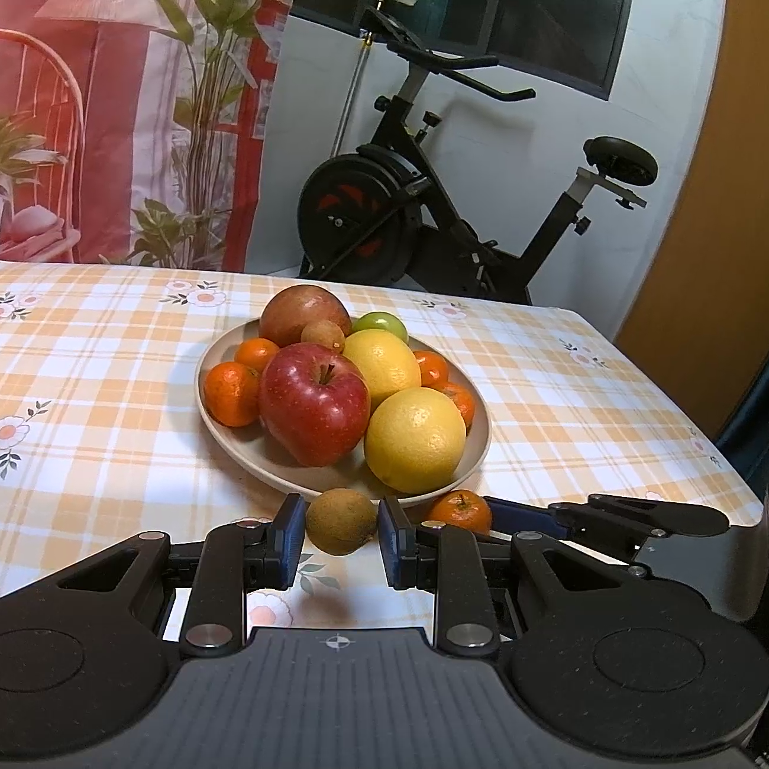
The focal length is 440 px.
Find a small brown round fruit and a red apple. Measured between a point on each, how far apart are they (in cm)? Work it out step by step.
Small brown round fruit: pixel (342, 516), depth ≈ 14.8 cm
Red apple: pixel (313, 393), depth ≈ 22.3 cm
Offset in the image plane ≈ 4.5 cm
Depth offset = 22.3 - 14.8 = 7.5 cm
Straight-line distance = sqrt(offset in the image plane^2 + depth offset^2) = sqrt(4.5^2 + 7.5^2) = 8.7 cm
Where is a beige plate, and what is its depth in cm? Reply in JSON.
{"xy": [355, 471], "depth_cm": 25.9}
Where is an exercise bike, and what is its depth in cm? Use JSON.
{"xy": [362, 230], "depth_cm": 132.7}
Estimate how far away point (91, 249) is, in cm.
64.7
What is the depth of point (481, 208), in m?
1.346
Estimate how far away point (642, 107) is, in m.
0.871
